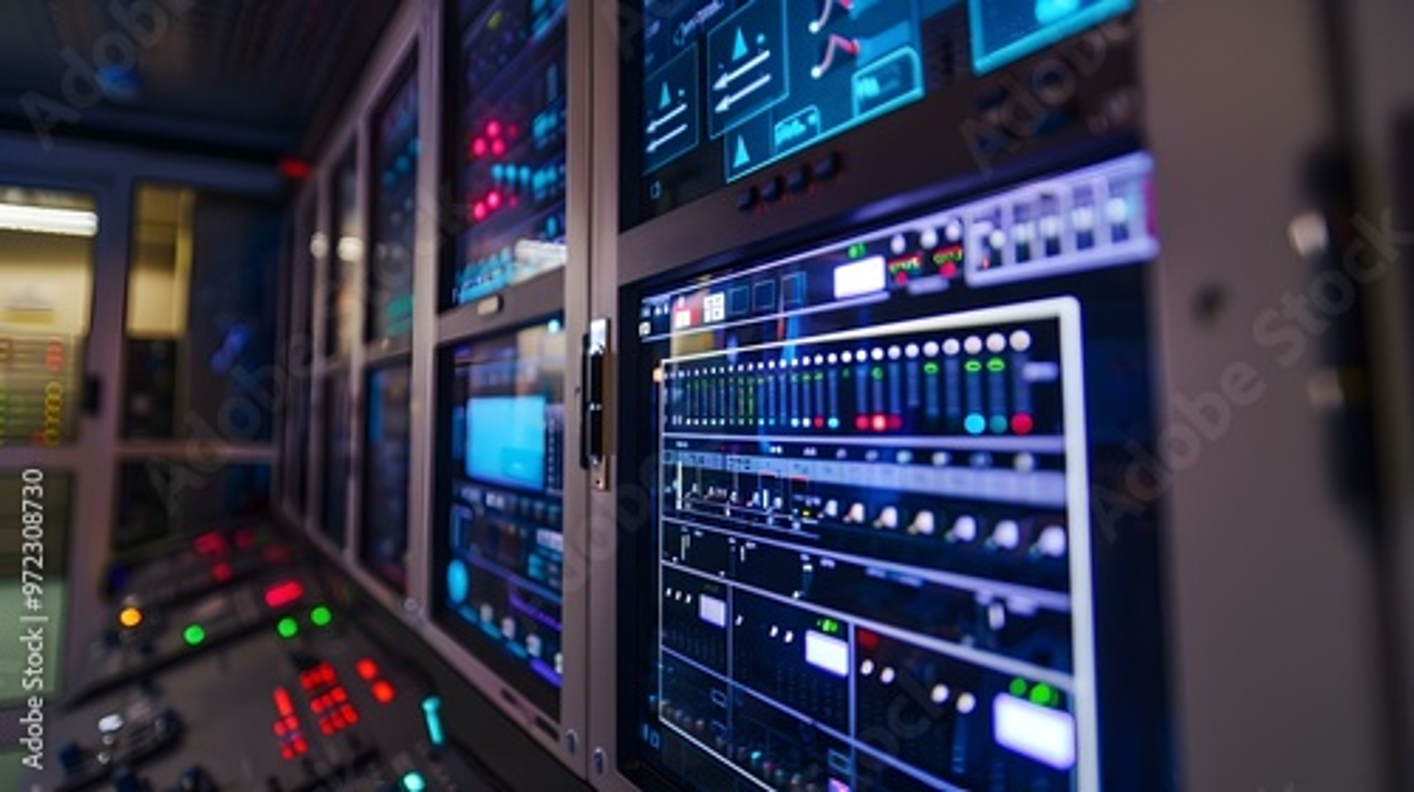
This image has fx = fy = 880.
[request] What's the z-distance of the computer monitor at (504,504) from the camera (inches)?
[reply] 39.5 in
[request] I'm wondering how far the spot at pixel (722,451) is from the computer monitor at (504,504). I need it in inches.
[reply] 16.4 in
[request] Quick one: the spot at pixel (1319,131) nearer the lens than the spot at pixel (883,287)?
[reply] Yes
